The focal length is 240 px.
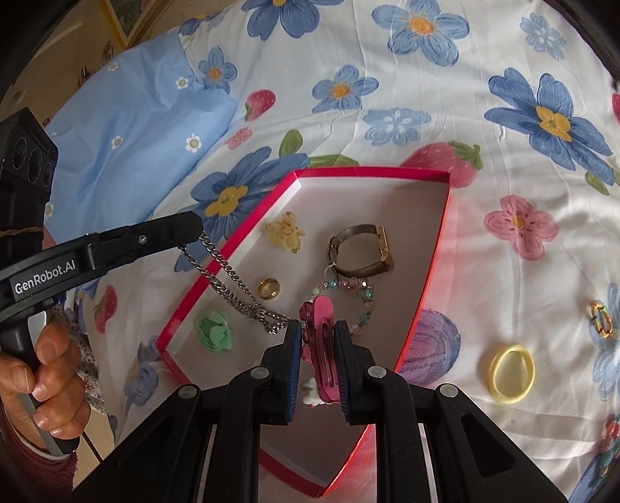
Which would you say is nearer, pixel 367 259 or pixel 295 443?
pixel 295 443

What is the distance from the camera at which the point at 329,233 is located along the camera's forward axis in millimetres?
248

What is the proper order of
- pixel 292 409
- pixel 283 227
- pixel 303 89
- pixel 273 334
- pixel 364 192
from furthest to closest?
pixel 303 89 → pixel 364 192 → pixel 283 227 → pixel 273 334 → pixel 292 409

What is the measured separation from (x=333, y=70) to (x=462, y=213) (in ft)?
1.370

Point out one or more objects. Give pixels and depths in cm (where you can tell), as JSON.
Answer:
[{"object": "green clip", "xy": [216, 333], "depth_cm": 19.4}, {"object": "pink hair clip", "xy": [321, 341], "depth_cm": 11.9}, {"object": "silver chain", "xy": [236, 293]}, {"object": "shallow red box", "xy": [437, 247], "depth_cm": 15.3}, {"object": "blue pillow", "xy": [128, 128]}, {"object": "gold ring", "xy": [270, 288]}]

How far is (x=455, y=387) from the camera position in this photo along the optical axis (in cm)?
6.7

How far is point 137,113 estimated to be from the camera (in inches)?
18.86

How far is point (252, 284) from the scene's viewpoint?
243 mm

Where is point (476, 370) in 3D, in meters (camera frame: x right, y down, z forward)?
(0.104, 0.068, 0.117)

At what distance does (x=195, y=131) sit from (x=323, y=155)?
391 mm

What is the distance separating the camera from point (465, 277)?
16.1 centimetres

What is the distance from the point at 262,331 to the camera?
200 mm

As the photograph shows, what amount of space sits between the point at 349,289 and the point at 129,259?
0.514 feet

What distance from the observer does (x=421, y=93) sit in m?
0.323

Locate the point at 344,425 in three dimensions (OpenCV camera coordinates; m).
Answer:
(0.018, 0.100, 0.123)

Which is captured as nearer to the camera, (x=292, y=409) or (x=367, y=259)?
(x=292, y=409)

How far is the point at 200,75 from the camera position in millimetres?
514

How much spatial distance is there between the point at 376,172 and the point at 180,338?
29.0 centimetres
